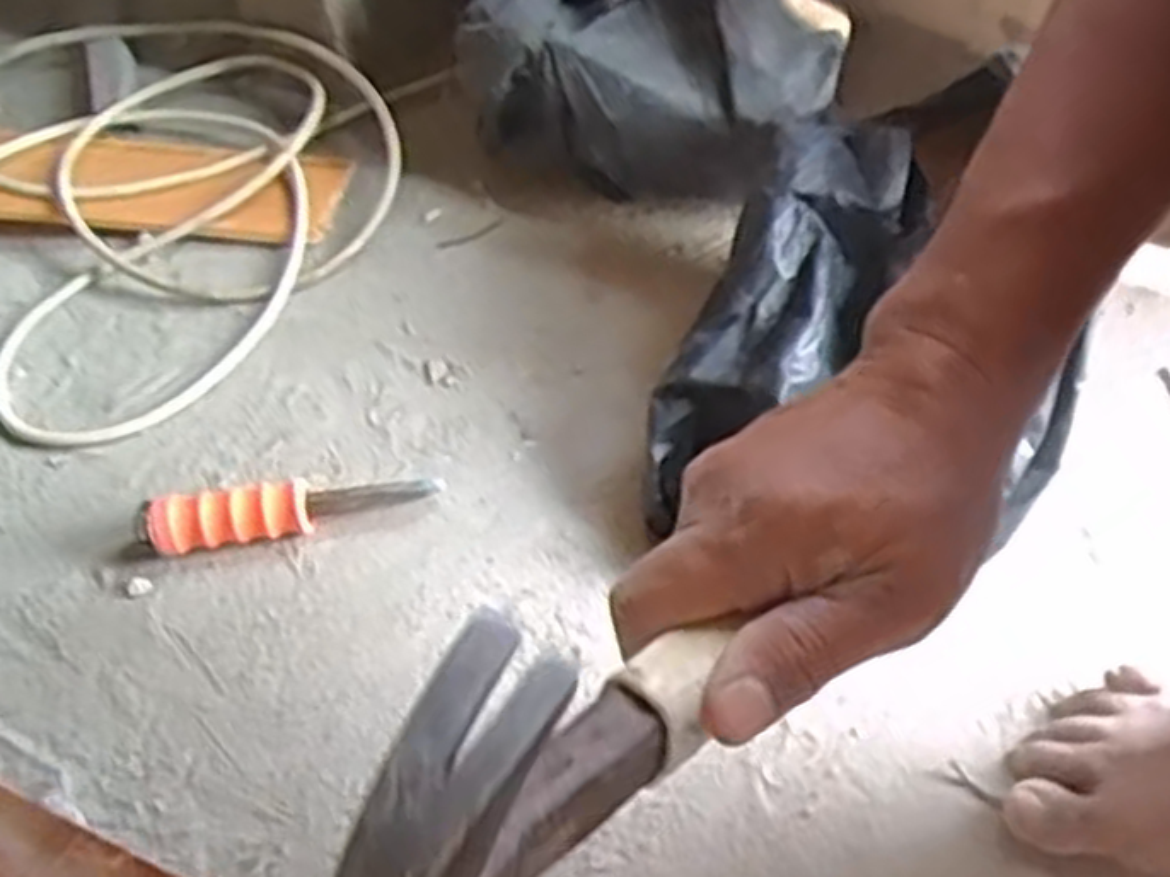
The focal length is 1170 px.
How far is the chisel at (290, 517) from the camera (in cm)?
68.9
